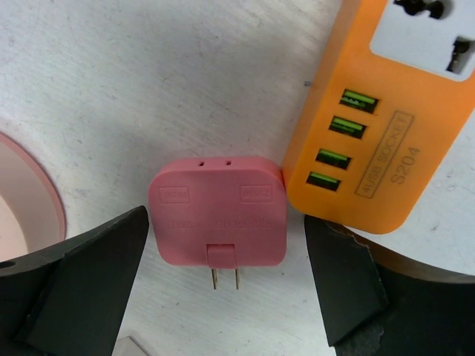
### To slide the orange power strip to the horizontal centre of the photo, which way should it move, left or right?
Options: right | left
left

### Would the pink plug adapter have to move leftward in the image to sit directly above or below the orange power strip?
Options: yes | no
no

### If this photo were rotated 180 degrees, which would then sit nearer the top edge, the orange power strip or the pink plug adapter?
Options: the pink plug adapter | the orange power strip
the pink plug adapter

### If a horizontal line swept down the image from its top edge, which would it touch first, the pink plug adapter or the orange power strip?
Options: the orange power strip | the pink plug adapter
the orange power strip

